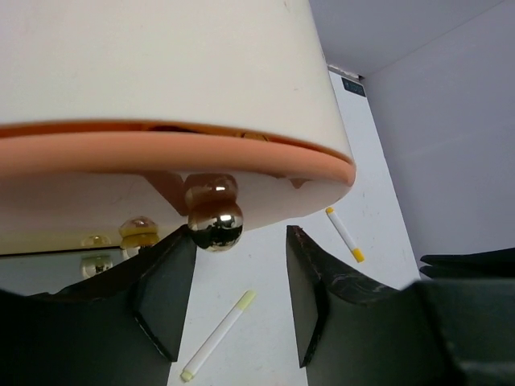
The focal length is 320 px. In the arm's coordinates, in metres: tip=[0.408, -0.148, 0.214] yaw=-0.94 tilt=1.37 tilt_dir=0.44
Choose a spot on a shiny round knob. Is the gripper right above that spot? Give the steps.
Shiny round knob: pixel (215, 223)
Where the gripper would land: (97, 279)
Error right in the image ~ -0.028 m, after correcting for the viewing angle (in raw pixels, the point is right of the landing spot)
Error up in the image ~ -0.007 m, after correcting for the viewing angle (in raw pixels, the point is above the landing spot)
Image right, in the arm's axes = (cos(yaw), sin(yaw)) = (cos(-0.94), sin(-0.94)) = (0.590, -0.808)
Image up, in the arm's axes = (-sin(yaw), cos(yaw)) = (0.808, 0.590)
Move = error right * image right + error up * image up = -0.028 * (0.590, -0.808) + (-0.007) * (0.808, 0.590) = (-0.022, 0.018) m
New position = tip + move = (0.408, -0.148) + (-0.022, 0.018) = (0.386, -0.130) m
Distance to move = sqrt((-0.022)**2 + 0.018**2) = 0.028 m
Lined up (within 0.02 m)? 0.028 >= 0.02, so no
